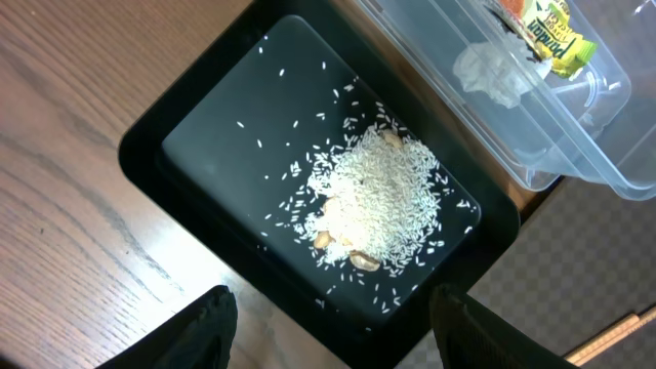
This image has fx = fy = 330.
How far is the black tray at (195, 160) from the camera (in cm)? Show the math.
Actual size ≈ 20.1 cm
Edges: (238, 272), (410, 94)
Size in pixels = √((410 − 238)² + (272 − 94)²) = 248 px
Depth = focal length × actual size / size in pixels = 330 × 20.1 / 248 = 26.7 cm
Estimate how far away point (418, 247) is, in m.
0.303
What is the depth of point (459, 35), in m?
0.226
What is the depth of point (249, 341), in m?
0.297
